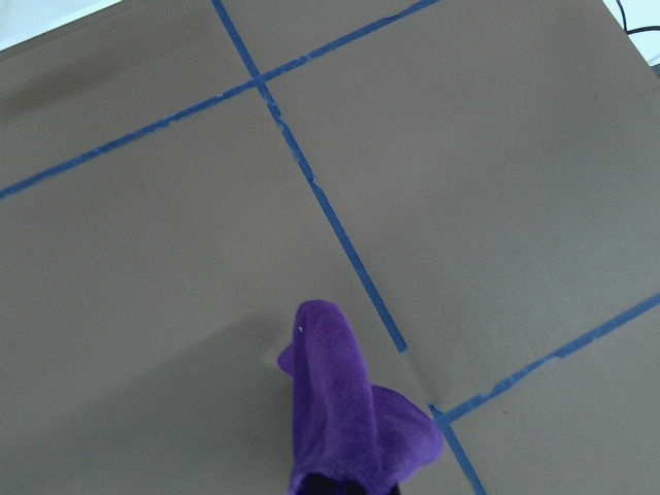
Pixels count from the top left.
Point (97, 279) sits 18.5 inches from the camera.
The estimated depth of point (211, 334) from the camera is 18.2 inches.
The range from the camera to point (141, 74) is 20.4 inches.
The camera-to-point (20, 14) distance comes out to 20.8 inches.
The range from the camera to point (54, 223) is 18.9 inches.
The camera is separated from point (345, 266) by 18.9 inches.
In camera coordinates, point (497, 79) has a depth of 20.9 inches.
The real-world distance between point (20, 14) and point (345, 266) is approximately 18.1 inches.
